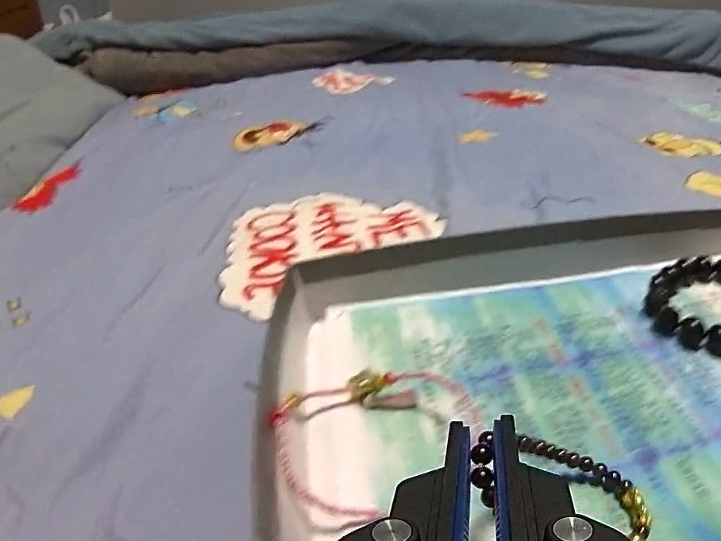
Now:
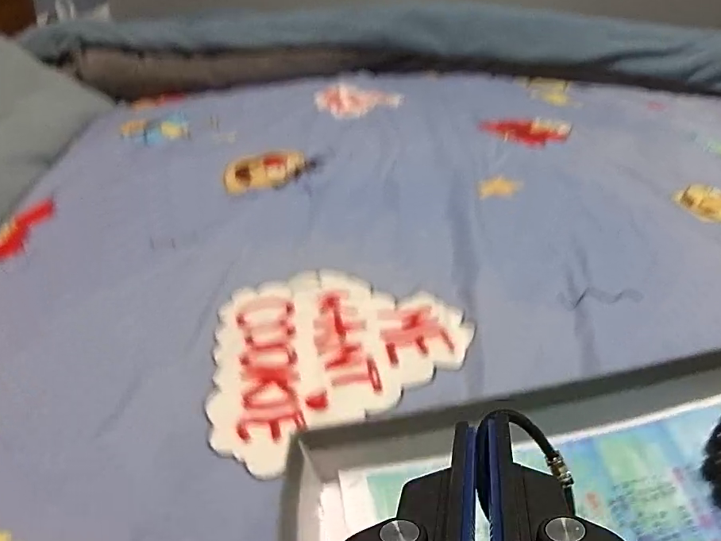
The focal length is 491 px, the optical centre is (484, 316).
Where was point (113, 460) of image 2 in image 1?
[133, 322]
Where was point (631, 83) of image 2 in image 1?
[611, 62]
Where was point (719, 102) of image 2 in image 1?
[698, 76]
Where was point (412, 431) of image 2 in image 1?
[390, 267]
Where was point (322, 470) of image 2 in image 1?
[313, 308]
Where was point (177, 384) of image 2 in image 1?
[193, 270]
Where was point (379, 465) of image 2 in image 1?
[362, 301]
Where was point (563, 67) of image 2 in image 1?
[544, 48]
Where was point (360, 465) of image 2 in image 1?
[345, 300]
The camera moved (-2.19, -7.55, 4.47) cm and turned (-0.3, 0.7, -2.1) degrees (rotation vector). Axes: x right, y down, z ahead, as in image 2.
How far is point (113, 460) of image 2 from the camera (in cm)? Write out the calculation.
Same point in image 1: (133, 322)
Lens distortion: too large to triangulate
Depth by eye ≈ 18.2 cm
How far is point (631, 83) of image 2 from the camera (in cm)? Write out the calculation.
Same point in image 1: (611, 62)
Lens distortion: too large to triangulate
Depth by eye ≈ 97.4 cm
